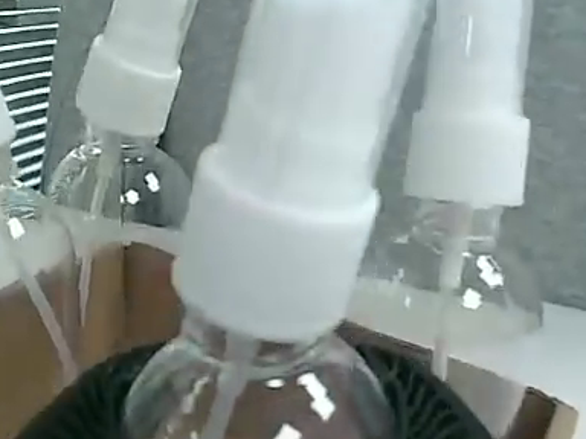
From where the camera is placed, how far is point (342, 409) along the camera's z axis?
0.105 m

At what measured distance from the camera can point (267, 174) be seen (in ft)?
0.286

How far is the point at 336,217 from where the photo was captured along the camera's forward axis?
91 millimetres

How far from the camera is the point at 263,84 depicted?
0.085 metres

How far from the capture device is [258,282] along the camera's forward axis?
0.301ft

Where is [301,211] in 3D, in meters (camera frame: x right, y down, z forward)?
(0.001, -0.001, 0.089)

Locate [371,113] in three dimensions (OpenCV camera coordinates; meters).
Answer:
(0.010, -0.013, 0.087)

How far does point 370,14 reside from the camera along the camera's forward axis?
0.081m

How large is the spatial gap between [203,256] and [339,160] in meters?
0.023

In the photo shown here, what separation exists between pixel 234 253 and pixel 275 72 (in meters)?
0.024

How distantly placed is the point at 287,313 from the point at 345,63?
0.113 feet

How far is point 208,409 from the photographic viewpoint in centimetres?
10.1

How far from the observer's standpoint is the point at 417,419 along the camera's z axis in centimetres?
10.9

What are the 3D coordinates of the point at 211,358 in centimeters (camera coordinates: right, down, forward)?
(-1.2, 2.1, 10.2)

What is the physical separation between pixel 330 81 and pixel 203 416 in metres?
0.052

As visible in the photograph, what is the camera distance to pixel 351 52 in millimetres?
82
